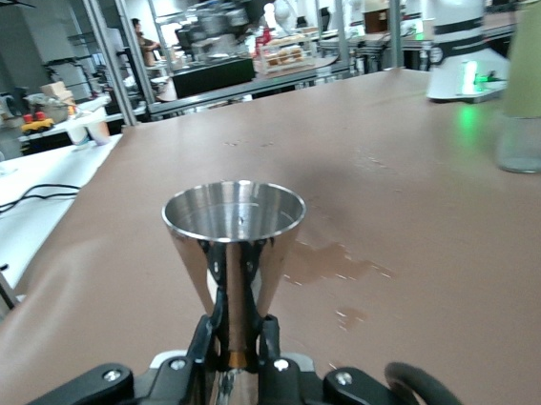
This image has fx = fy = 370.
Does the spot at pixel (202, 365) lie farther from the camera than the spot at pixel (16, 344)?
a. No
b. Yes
a

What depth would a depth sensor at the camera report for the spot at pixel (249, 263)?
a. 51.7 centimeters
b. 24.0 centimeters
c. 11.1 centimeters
c

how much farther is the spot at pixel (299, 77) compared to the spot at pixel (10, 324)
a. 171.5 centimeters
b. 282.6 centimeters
a

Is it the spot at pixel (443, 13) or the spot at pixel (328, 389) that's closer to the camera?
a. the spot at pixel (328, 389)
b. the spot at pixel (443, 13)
a

